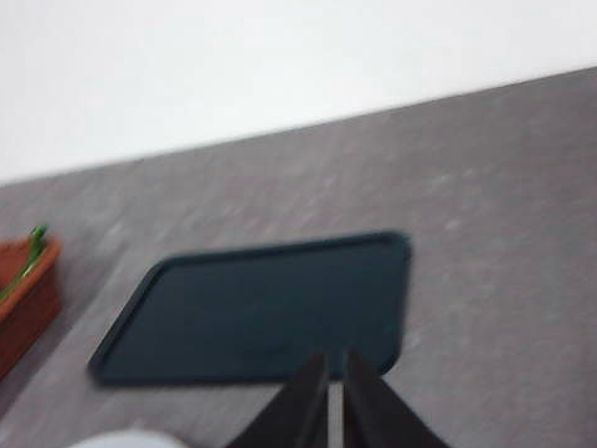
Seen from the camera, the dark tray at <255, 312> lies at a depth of 48 centimetres.
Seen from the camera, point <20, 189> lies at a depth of 92 centimetres.
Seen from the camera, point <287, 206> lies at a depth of 61 centimetres.
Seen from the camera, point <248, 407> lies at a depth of 40 centimetres.
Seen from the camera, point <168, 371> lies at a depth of 45 centimetres.
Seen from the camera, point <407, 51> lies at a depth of 68 centimetres.
